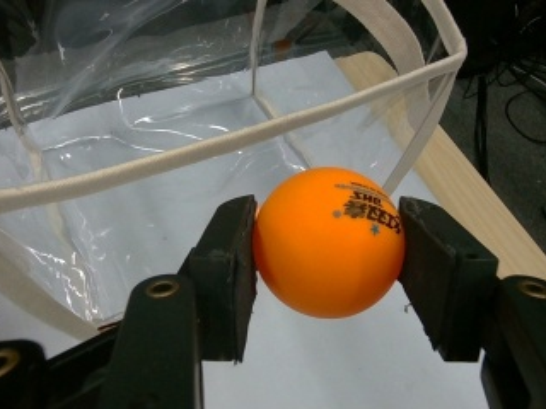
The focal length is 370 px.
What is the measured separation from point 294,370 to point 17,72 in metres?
0.315

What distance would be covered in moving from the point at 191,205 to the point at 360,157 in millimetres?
191

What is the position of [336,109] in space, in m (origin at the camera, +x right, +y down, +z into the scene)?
(0.028, -0.042, 0.161)

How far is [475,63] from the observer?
1.447m

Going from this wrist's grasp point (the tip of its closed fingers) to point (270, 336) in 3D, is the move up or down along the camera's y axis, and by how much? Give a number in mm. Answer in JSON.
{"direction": "down", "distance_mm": 104}

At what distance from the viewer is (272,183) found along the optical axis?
1.251 ft

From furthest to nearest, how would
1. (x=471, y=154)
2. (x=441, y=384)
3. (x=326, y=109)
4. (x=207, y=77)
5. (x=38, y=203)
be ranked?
(x=471, y=154) > (x=207, y=77) > (x=441, y=384) > (x=326, y=109) > (x=38, y=203)

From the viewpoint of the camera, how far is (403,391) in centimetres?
30.1

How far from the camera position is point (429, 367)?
31.2 cm

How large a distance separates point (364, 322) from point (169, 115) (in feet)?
0.936

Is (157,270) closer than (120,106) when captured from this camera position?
Yes

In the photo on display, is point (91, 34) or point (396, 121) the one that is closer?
point (91, 34)

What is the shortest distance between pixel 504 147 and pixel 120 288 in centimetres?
146.0

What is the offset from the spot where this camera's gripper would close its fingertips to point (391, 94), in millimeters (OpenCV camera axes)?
(41, -59, 62)

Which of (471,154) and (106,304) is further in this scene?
(471,154)

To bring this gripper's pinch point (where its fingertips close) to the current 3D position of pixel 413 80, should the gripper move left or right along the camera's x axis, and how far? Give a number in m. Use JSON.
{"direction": "right", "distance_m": 0.053}

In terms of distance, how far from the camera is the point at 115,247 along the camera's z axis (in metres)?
0.330

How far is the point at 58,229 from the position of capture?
331 mm

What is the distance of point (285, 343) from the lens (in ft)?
1.015

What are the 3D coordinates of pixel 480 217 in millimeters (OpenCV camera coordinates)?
(242, 15, 416)

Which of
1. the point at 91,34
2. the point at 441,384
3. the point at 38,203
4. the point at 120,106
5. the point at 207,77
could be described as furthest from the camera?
the point at 207,77

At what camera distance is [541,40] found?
1539 millimetres

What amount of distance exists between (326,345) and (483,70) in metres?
1.579

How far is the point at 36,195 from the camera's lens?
4.63 inches

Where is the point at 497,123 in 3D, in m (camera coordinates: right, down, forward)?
(0.882, -0.319, 1.396)

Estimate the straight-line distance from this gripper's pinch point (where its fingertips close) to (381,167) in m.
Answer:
0.318

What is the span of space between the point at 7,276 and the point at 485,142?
1.508 metres
